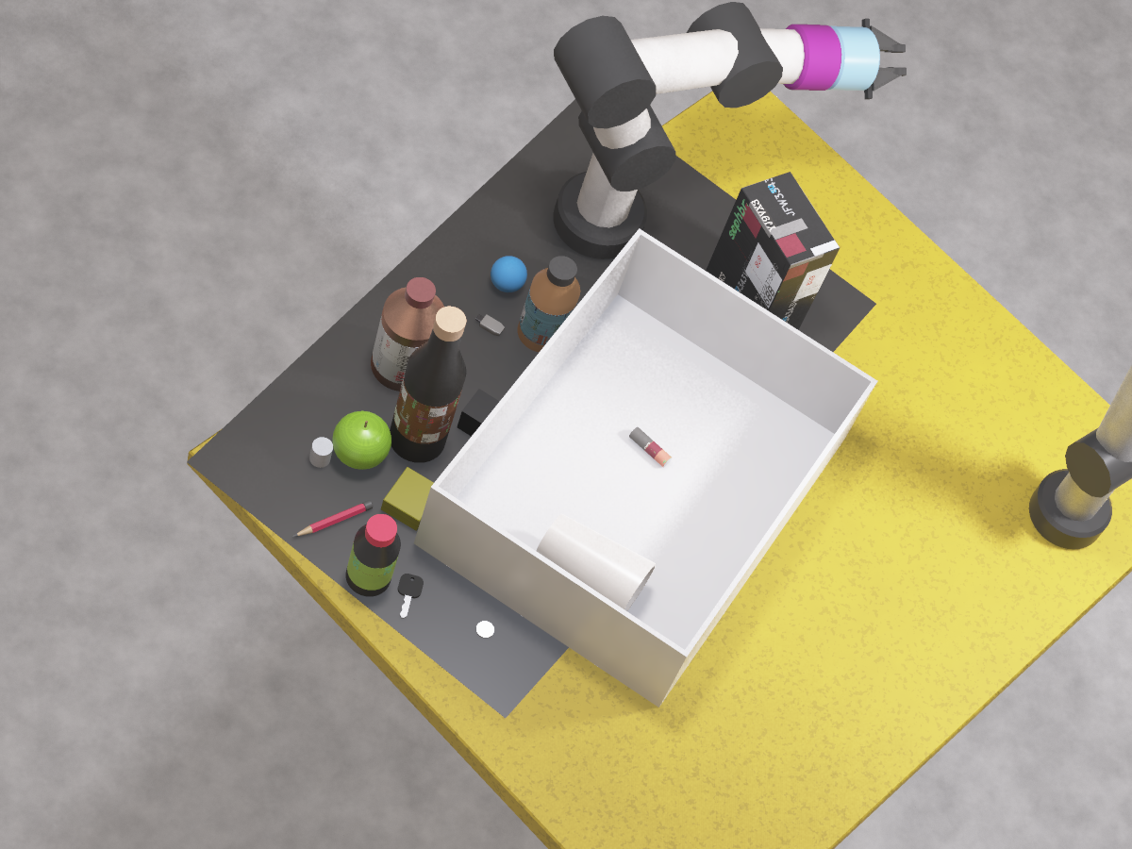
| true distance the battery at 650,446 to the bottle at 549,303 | 19 centimetres |
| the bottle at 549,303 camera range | 263 centimetres |
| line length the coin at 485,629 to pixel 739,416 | 39 centimetres |
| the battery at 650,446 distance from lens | 265 centimetres |
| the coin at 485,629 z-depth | 252 centimetres |
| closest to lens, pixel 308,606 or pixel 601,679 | Pixel 601,679 |
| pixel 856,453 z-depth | 272 centimetres |
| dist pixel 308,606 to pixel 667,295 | 103 centimetres |
